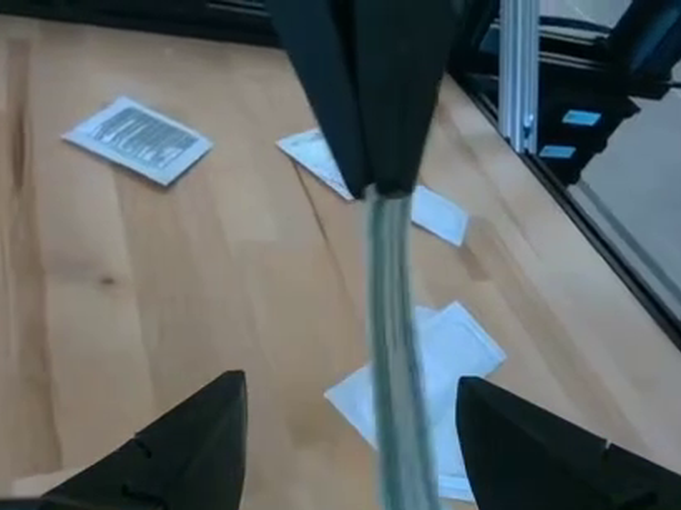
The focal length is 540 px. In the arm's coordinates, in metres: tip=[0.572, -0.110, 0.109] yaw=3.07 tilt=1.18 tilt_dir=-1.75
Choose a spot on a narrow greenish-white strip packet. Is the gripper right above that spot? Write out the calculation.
Narrow greenish-white strip packet: at (397, 374)
Where the gripper would land: (360, 397)
Offset right in the image ≈ 0.001 m
Offset up in the image ≈ -0.006 m (measured parallel to the ground, though from here the point appears above the landing spot)
Image right, in the arm's axes = (cos(yaw), sin(yaw)) = (cos(3.07), sin(3.07)) = (-0.997, 0.072)
Image up, in the arm's axes = (-sin(yaw), cos(yaw)) = (-0.072, -0.997)
Move = offset right × image right + offset up × image up = 0.001 × (-0.997, 0.072) + (-0.006) × (-0.072, -0.997) = (-0.001, 0.006) m
New position = tip + move = (0.572, -0.110) + (-0.001, 0.006) = (0.571, -0.104) m
Distance to move = √((-0.001)² + 0.006²) = 0.006 m
Lined up (within 0.02 m)? 0.006 < 0.02, so yes
